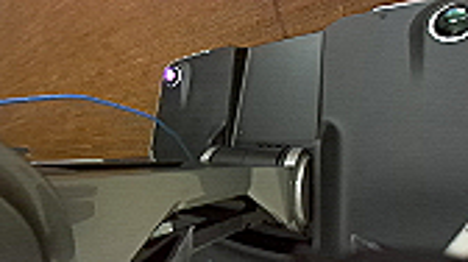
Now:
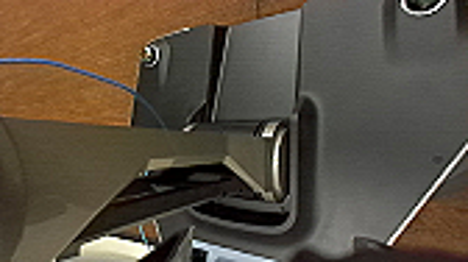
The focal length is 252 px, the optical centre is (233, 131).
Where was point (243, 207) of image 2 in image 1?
[264, 232]
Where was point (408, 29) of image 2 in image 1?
[436, 55]
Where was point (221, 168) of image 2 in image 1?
[245, 197]
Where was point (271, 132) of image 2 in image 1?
[293, 160]
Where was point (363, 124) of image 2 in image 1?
[389, 152]
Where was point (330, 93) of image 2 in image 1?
[353, 119]
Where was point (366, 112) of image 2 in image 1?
[392, 140]
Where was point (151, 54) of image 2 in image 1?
[173, 74]
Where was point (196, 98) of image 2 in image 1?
[216, 121]
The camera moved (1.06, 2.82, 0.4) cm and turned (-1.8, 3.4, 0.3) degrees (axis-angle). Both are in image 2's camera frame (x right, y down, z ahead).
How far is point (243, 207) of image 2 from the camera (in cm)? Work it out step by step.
In image 1: (264, 232)
Lens distortion: small
Without the rotation = (264, 232) rotated by (1.8, -3.4, -0.3) degrees = (249, 222)
Parallax in y = 222 - 207 = 15 px
Pixels from centre = 222 - 131 = 91 px
Depth = (focal length × move down - pixels from centre × move ahead) / parallax = (252 × 2.82 - 91 × 0.4) / 15 = (710.64 - 36.4) / 15 = 674.24 / 15 = 44.9 cm
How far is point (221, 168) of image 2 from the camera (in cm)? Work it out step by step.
In image 1: (245, 197)
Lens distortion: small
Without the rotation = (245, 197) rotated by (1.8, -3.4, -0.3) degrees = (230, 189)
Parallax in y = 189 - 168 = 21 px
Pixels from centre = 189 - 131 = 58 px
Depth = (focal length × move down - pixels from centre × move ahead) / parallax = (252 × 2.82 - 58 × 0.4) / 21 = (710.64 - 23.2) / 21 = 687.44 / 21 = 32.7 cm
